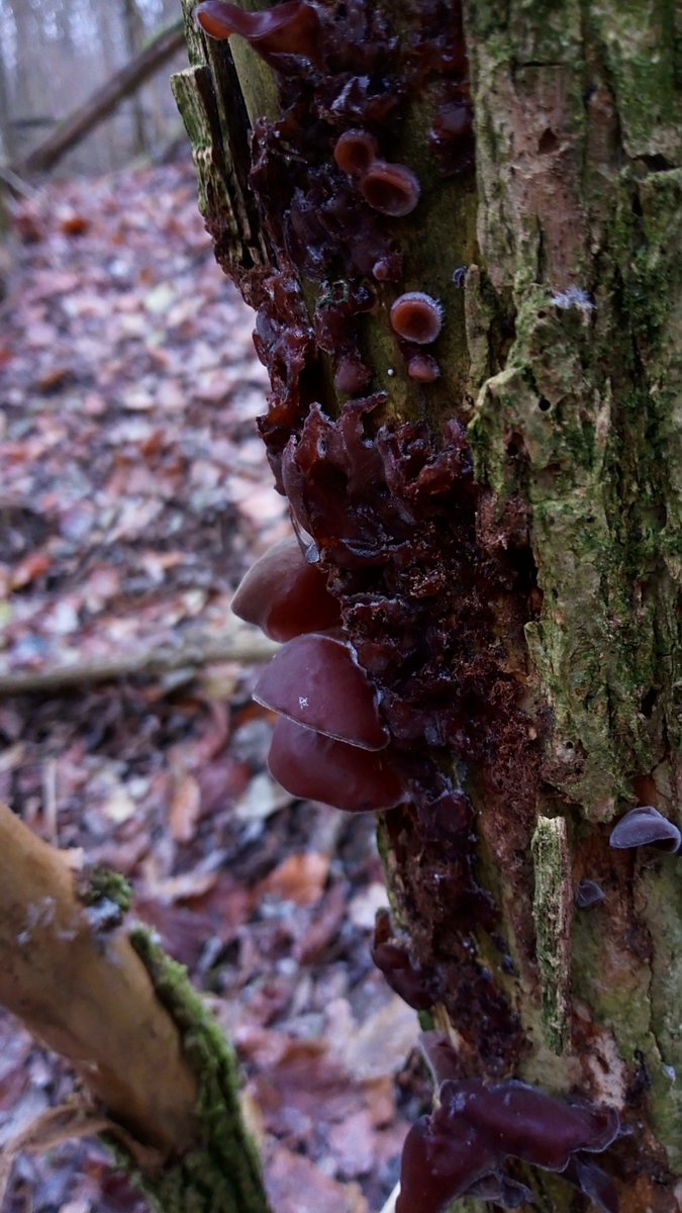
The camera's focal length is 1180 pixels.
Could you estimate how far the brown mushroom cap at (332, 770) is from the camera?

Around 33.9 cm

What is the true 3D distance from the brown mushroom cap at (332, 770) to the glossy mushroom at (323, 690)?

Around 2.8 cm

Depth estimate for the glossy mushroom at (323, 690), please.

Around 32.4 cm

